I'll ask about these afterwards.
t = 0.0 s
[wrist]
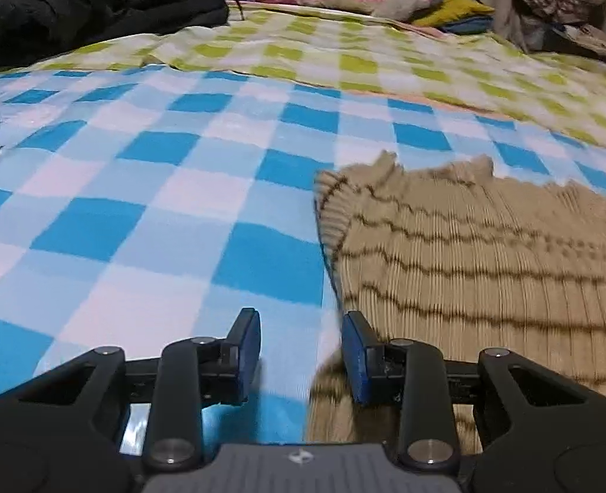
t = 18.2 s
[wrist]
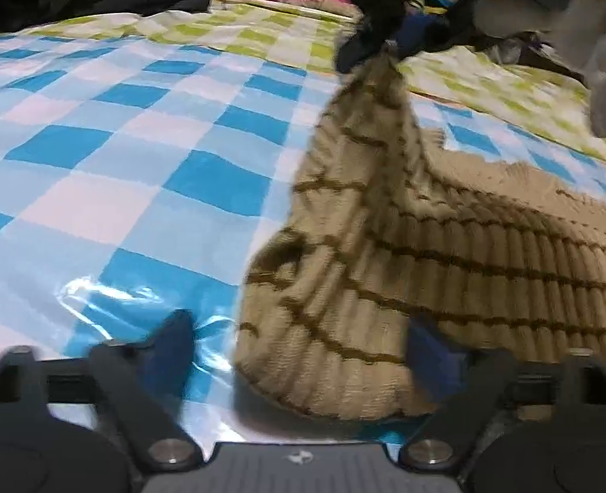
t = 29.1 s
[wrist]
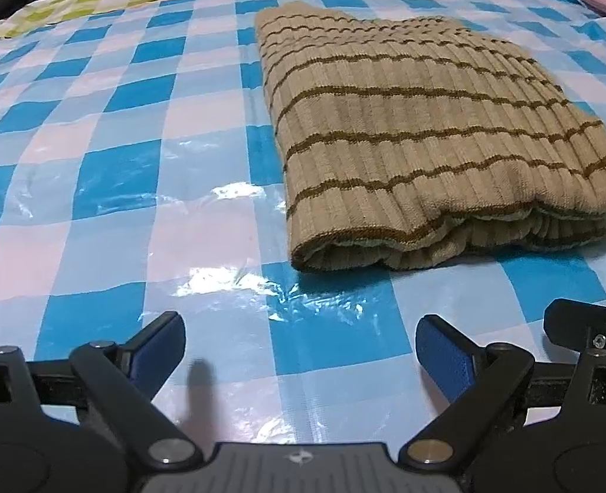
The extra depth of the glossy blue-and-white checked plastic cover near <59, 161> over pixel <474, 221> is 7.4 cm.
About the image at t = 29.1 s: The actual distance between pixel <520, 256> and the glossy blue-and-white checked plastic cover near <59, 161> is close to 28.8 cm.
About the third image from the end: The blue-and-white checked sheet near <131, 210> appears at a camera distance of 25.2 cm.
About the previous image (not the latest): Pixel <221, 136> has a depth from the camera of 30.1 cm.
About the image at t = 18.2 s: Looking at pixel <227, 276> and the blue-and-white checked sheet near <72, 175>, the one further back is the blue-and-white checked sheet near <72, 175>.
